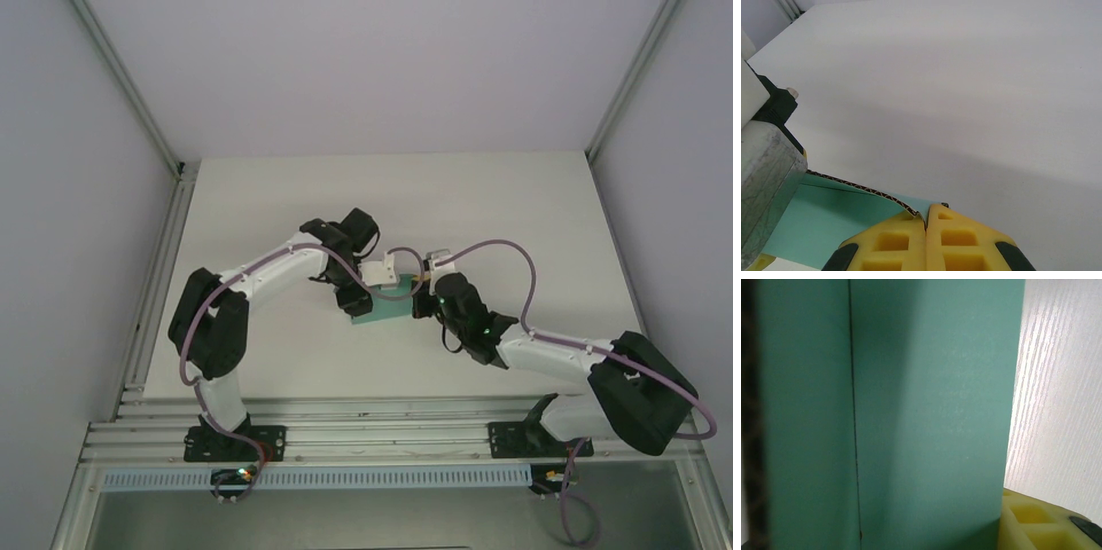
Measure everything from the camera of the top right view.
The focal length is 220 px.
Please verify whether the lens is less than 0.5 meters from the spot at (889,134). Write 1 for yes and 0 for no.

1

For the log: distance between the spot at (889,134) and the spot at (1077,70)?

The distance separating the spot at (889,134) and the spot at (1077,70) is roughly 0.250 meters.

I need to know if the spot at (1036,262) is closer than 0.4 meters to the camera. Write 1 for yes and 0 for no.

1

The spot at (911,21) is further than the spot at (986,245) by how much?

Relative to the camera, the spot at (911,21) is deeper than the spot at (986,245) by 0.386 meters.

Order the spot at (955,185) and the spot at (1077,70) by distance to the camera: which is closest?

Of the spot at (955,185) and the spot at (1077,70), the shallower in depth is the spot at (955,185).

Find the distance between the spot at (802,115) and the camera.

The camera is separated from the spot at (802,115) by 0.343 meters.

